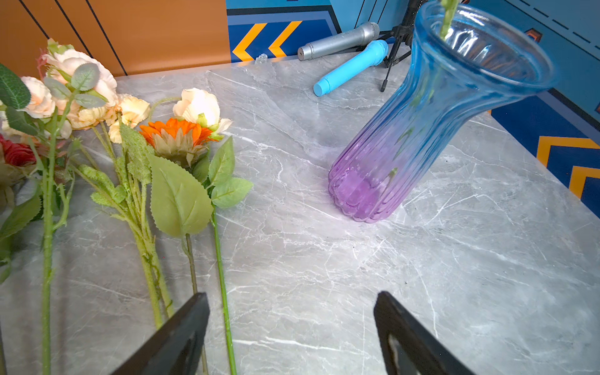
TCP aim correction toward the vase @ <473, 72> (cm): right: 11.1, up: 8.7
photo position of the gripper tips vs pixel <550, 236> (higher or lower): lower
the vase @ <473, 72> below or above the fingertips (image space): above
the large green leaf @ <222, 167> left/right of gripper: left
